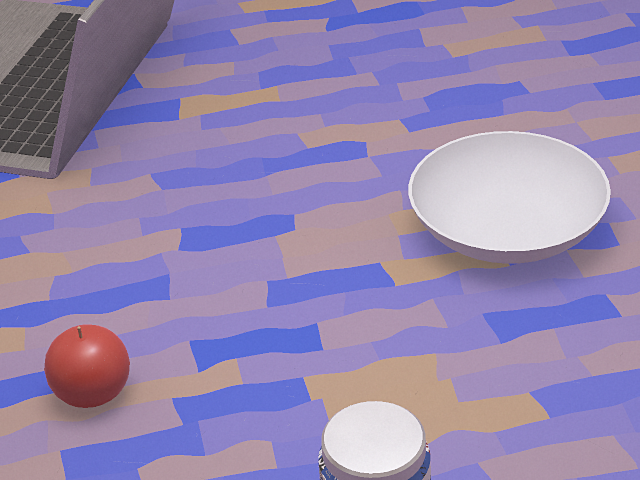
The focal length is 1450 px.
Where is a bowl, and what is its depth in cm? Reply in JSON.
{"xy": [509, 195], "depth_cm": 133.3}
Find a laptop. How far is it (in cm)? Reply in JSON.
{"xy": [44, 70], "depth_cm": 153.7}
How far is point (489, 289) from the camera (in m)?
1.24
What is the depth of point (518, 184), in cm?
133.7
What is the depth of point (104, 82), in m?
1.43
